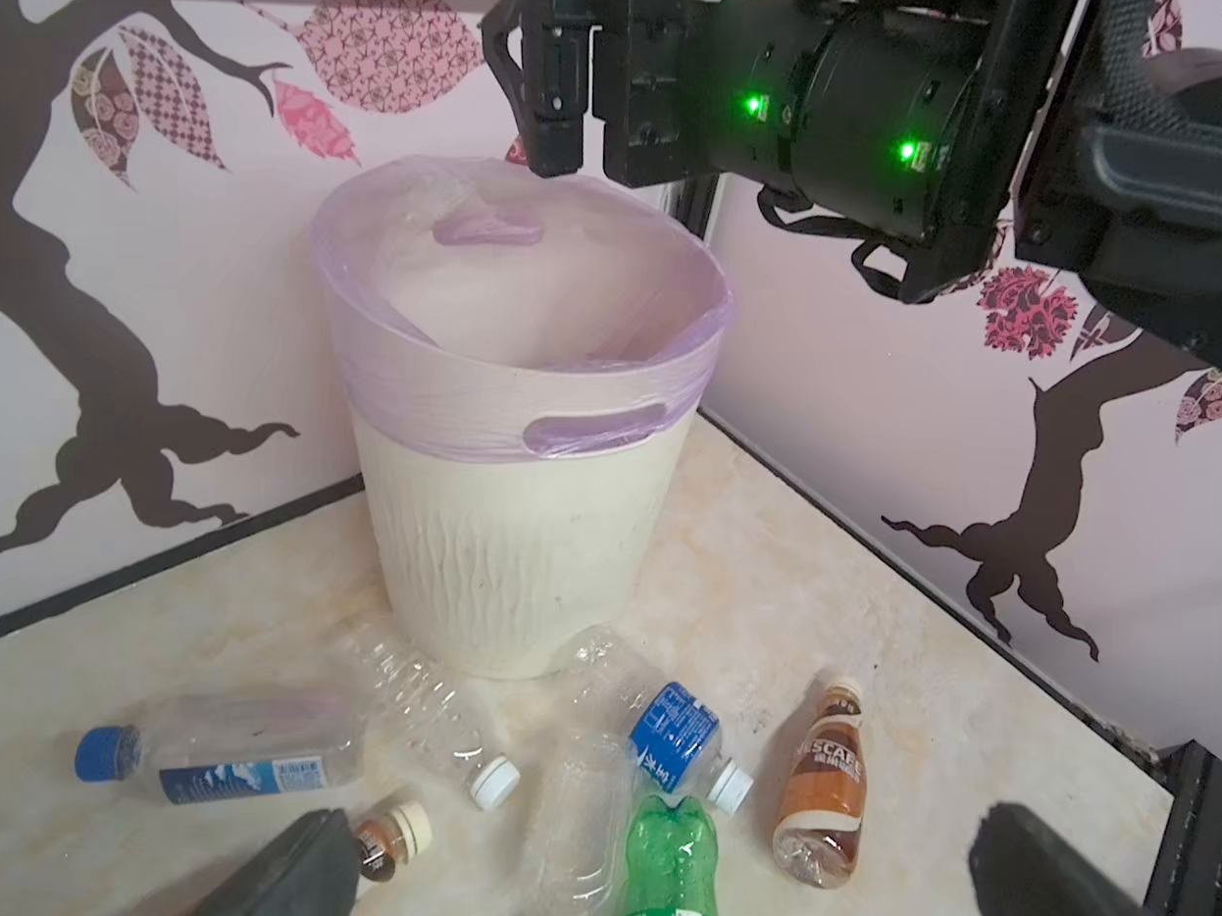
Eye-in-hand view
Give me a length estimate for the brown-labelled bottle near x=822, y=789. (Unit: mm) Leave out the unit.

161

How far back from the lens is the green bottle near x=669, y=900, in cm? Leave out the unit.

41

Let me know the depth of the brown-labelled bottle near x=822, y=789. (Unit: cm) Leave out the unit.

47

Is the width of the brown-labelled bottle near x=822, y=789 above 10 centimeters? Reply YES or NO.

NO.

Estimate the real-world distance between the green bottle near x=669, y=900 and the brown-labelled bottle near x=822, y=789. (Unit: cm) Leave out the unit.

13

